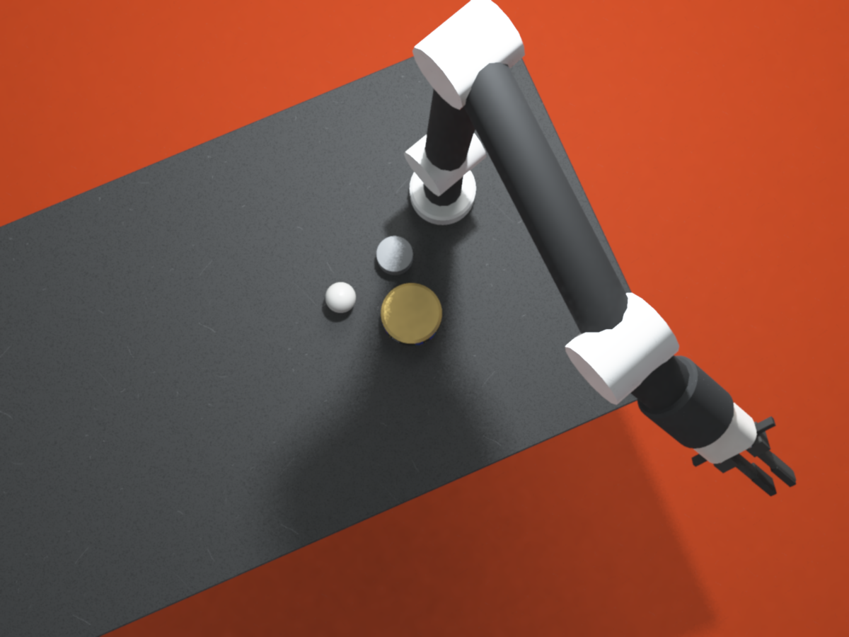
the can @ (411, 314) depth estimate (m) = 1.53
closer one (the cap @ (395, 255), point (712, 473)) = cap @ (395, 255)
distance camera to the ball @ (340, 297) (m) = 1.53
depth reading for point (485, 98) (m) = 1.00
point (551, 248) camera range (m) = 1.01
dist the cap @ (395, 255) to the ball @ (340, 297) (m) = 0.10
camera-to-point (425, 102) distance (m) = 1.62
